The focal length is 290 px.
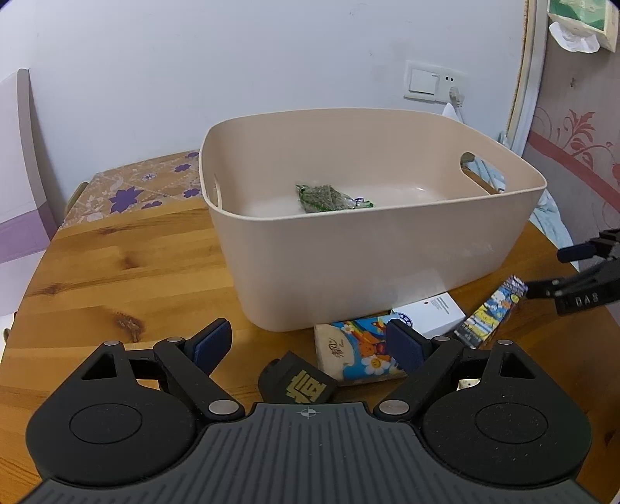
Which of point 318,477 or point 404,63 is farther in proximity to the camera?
point 404,63

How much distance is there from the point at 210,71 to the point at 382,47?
1.098ft

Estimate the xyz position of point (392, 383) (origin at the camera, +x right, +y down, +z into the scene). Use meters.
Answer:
(0.060, 0.093, 0.188)

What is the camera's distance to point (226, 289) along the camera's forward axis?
0.255 meters

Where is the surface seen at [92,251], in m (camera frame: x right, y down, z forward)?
(-0.273, -0.003, 0.290)

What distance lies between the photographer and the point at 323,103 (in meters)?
0.518

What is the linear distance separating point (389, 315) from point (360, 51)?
0.503m

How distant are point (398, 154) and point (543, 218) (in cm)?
42.2

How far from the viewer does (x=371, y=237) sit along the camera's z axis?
0.501 feet

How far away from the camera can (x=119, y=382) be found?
0.061 m

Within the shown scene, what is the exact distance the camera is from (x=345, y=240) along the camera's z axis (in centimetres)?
14.9

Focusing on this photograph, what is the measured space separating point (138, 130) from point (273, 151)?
346mm

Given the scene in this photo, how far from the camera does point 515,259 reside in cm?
28.8

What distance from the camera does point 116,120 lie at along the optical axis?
1.372 ft

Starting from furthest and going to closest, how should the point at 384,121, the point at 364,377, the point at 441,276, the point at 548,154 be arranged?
the point at 548,154 > the point at 384,121 > the point at 441,276 > the point at 364,377

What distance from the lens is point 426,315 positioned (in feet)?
0.707

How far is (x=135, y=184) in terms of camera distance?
414mm

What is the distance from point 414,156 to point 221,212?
30.6 centimetres

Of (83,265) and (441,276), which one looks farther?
(83,265)

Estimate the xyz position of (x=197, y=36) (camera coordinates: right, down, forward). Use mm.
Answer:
(-193, -378, 368)

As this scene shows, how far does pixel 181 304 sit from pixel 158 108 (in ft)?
1.338

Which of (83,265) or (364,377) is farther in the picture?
(83,265)

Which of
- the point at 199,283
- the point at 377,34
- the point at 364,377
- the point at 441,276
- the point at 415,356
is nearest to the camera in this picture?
the point at 415,356
